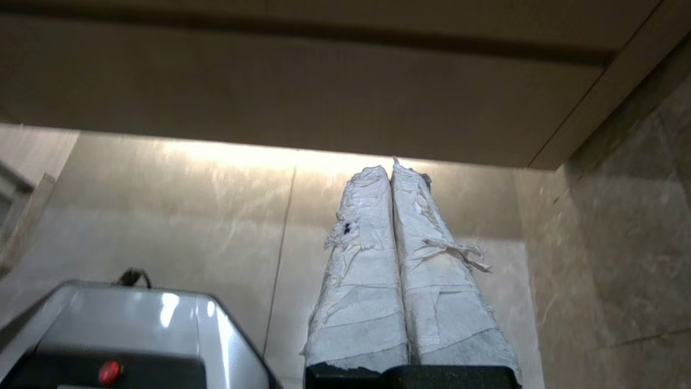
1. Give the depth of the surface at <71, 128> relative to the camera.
roughly 783 mm
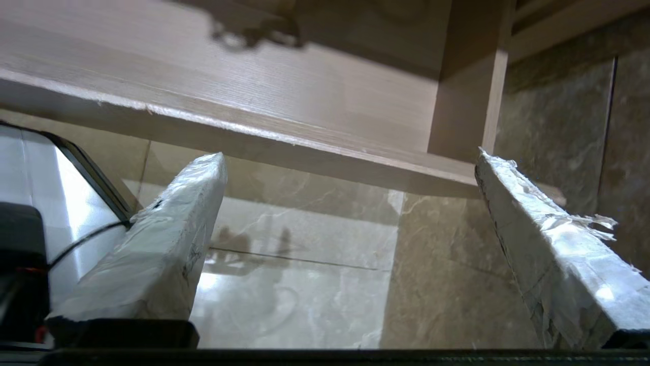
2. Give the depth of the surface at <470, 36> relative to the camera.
roughly 468 mm
